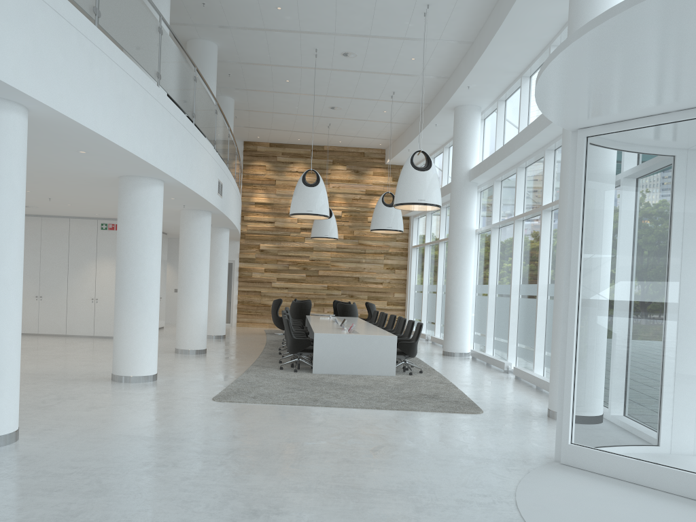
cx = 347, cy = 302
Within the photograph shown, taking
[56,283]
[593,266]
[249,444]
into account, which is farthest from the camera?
[56,283]

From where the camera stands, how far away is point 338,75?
1456 cm

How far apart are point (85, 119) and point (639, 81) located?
5.13 metres

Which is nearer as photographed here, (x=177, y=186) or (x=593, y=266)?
(x=593, y=266)

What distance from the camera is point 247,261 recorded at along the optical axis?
21.8m

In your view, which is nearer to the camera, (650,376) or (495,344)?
(650,376)

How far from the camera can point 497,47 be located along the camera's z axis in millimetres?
11208

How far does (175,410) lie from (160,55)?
4847 millimetres

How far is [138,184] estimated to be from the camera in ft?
29.5

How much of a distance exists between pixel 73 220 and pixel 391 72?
29.0ft

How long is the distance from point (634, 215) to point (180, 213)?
9990 millimetres

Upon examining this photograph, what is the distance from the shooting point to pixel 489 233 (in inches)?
582

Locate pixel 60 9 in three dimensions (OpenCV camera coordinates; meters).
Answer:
(-2.67, -2.73, 5.61)

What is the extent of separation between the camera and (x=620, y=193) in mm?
5307

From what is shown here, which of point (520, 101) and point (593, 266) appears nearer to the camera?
point (593, 266)

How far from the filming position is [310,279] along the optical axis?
866 inches

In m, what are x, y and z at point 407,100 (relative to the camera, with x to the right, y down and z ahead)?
(1.60, -5.46, 16.25)

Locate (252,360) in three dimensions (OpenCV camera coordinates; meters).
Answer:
(-1.96, 1.18, 12.35)

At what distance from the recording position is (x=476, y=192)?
584 inches

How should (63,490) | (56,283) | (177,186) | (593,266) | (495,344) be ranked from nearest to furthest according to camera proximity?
(63,490) < (593,266) < (177,186) < (495,344) < (56,283)

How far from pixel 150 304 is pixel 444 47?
26.8 feet

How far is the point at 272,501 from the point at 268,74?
41.3 ft

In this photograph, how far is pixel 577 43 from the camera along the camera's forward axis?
370 centimetres
